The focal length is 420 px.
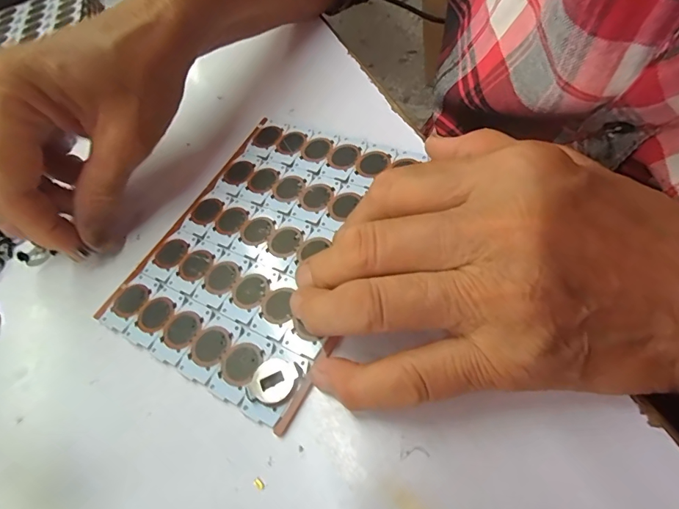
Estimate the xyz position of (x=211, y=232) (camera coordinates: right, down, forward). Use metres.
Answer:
(-0.068, -0.011, 0.224)

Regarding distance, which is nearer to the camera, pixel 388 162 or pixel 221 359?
pixel 221 359

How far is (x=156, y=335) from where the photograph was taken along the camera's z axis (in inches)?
7.64

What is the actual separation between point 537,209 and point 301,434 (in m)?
0.115

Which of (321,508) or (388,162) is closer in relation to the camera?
(321,508)

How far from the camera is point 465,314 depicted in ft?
0.426

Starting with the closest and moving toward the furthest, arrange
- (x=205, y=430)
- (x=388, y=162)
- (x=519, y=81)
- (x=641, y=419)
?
(x=641, y=419) < (x=205, y=430) < (x=519, y=81) < (x=388, y=162)

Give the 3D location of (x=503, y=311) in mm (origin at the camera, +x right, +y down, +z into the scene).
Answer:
(49, 17, 125)

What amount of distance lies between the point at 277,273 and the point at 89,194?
10.3cm

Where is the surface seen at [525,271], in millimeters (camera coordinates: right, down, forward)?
(54, 5, 123)

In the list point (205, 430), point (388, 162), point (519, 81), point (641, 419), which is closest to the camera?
point (641, 419)

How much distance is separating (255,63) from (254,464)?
27.3 cm

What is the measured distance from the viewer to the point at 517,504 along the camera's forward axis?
0.439ft

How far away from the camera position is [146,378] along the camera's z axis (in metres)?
0.188

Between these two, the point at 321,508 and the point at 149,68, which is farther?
the point at 149,68

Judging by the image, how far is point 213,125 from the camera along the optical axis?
282 mm

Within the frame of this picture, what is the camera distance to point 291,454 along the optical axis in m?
0.157

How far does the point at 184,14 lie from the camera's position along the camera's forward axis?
0.215 meters

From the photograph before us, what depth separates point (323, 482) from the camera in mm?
150

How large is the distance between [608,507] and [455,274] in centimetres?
8.4

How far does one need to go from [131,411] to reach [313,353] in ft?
0.269

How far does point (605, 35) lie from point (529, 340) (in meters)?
0.113

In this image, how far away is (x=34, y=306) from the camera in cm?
22.7
